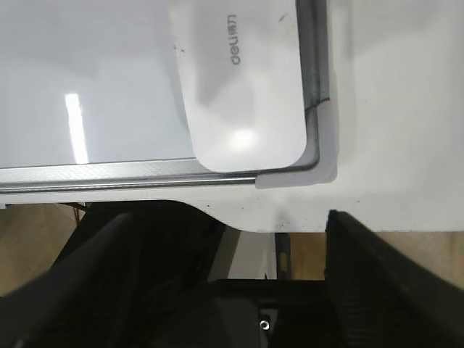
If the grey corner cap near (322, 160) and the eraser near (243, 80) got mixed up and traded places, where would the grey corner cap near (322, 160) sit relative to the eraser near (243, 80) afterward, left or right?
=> left
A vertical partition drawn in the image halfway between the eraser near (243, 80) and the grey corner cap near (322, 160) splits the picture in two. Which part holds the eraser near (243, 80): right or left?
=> left
